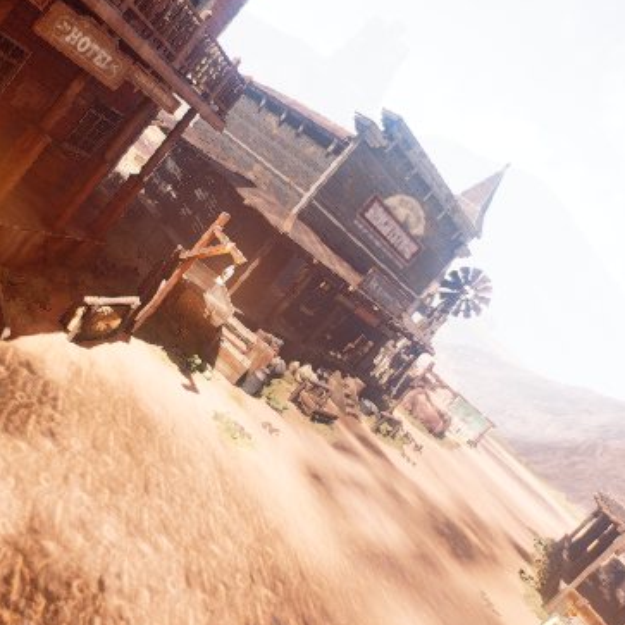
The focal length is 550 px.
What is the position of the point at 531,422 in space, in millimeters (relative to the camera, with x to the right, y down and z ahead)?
(27429, 13590, 76691)

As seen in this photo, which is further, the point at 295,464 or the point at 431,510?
the point at 431,510

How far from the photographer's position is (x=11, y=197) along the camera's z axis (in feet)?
32.5

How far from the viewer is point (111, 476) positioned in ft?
24.6

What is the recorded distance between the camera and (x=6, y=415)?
676cm

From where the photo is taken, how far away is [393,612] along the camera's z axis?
10.9m

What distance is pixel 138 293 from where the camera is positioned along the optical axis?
46.6 feet

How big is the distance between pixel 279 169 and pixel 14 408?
45.9 ft

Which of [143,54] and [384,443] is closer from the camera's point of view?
[143,54]

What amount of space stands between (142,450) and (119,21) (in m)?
6.38

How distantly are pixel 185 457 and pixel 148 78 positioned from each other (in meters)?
6.43

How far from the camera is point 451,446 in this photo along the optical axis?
33697 mm

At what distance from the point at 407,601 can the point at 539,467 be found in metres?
56.8

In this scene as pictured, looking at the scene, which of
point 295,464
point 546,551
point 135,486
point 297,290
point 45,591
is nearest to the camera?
point 45,591

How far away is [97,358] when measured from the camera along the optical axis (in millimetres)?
9760

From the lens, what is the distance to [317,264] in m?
16.7

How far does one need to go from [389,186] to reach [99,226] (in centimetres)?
1162

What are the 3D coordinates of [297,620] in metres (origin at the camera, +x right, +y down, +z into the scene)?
(-0.29, 4.31, 8.31)

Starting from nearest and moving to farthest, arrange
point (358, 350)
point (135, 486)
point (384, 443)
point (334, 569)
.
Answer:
point (135, 486) → point (334, 569) → point (384, 443) → point (358, 350)

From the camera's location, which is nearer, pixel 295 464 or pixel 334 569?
pixel 334 569

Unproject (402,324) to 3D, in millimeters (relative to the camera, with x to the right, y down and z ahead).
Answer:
(3350, 349, 22224)

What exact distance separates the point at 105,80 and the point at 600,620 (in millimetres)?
9389

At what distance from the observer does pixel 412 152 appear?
1947 cm
